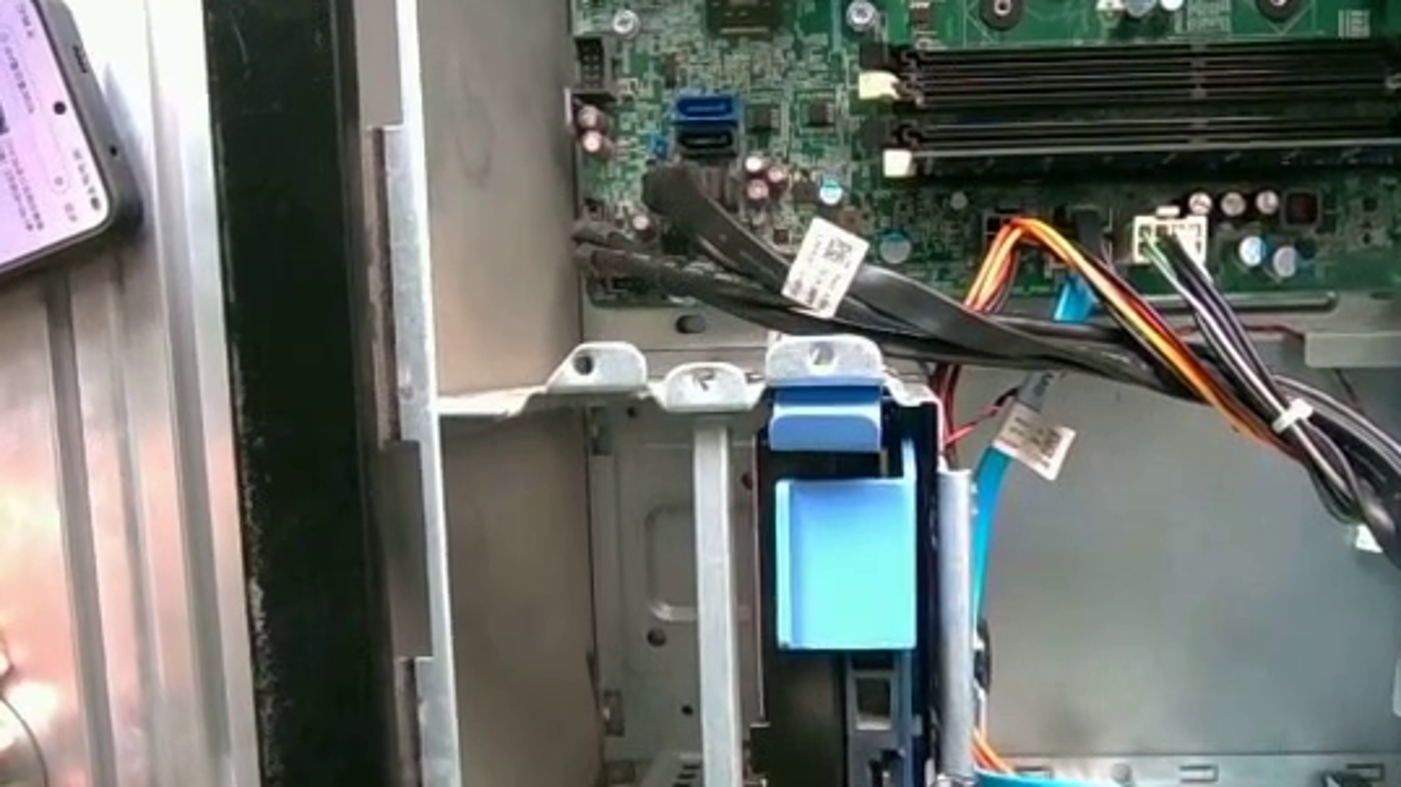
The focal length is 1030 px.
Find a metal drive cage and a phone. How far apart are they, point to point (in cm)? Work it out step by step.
Metal drive cage: at (714, 394), depth ≈ 15.4 cm
Phone: at (40, 142), depth ≈ 30.3 cm
Offset across the image ≈ 23.3 cm
Depth offset = 30.3 - 15.4 = 14.9 cm
Straight-line distance = sqrt(offset across the image^2 + depth offset^2) = sqrt(23.3^2 + 14.9^2) = 27.7 cm
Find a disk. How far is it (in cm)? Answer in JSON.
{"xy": [850, 548], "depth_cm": 15.6}
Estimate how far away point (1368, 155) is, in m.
0.27
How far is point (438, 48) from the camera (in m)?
0.21
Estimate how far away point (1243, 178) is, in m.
0.28
